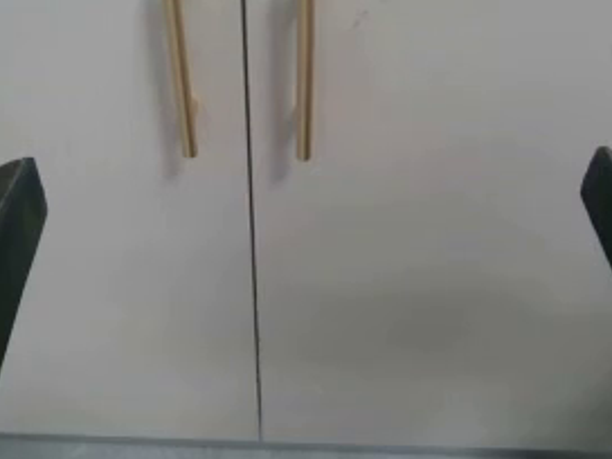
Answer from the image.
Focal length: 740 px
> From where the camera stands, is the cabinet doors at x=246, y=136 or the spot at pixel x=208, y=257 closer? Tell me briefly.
Pretty sure it's the cabinet doors at x=246, y=136.
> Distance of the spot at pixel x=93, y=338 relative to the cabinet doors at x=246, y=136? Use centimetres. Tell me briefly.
They're about 26.4 centimetres apart.
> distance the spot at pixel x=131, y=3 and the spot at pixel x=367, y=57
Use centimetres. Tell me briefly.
~13.9 centimetres
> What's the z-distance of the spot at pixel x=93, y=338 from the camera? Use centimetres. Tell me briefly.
63.4 centimetres.
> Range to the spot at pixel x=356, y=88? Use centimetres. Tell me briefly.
45.1 centimetres from the camera.
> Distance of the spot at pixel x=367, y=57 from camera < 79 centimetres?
yes
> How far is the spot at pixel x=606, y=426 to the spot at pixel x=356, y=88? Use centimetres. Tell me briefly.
It's about 48.0 centimetres.
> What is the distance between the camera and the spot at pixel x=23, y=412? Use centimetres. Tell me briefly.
Its depth is about 72.5 centimetres.
